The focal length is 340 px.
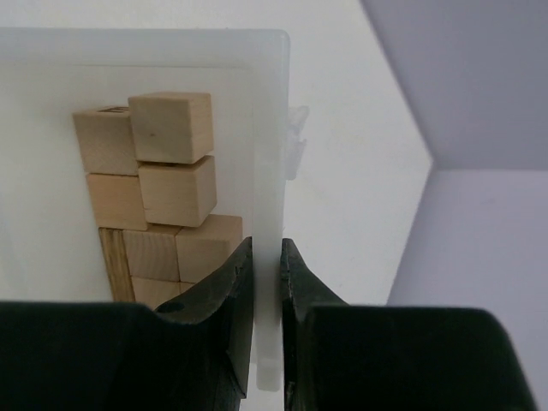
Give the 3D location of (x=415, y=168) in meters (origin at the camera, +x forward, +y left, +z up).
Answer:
(0.539, -0.216, 0.057)

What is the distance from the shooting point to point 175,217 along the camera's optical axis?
16.8 centimetres

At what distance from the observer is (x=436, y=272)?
0.557 m

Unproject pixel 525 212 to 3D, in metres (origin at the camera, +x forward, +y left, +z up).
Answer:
(0.516, -0.378, -0.014)

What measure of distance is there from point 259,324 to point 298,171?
9.04 inches

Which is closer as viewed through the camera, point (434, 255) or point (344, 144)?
point (344, 144)

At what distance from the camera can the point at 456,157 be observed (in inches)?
23.57

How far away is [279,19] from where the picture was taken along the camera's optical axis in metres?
0.307

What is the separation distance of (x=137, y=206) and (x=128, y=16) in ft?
0.438

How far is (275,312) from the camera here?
0.127m

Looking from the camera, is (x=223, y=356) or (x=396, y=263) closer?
(x=223, y=356)

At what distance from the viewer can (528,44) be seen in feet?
1.221

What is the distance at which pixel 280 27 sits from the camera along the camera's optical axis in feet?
1.014

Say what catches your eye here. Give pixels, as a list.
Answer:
- wood blocks [171,171]
- white plastic tray [271,128]

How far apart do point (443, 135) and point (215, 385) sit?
1.951 ft

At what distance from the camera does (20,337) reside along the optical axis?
0.106 ft

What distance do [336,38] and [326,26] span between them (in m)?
0.020
